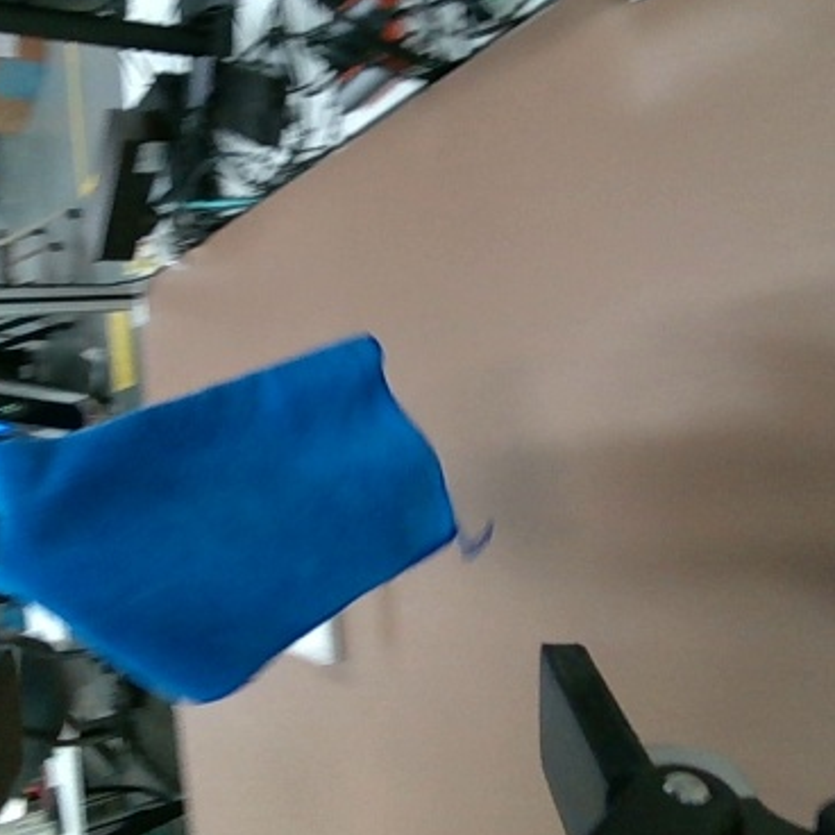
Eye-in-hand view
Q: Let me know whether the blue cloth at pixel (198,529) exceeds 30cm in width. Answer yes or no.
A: No.
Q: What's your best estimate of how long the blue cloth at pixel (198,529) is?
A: I'd guess 22.4cm.
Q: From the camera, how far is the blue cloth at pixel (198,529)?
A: 40.7cm or so.
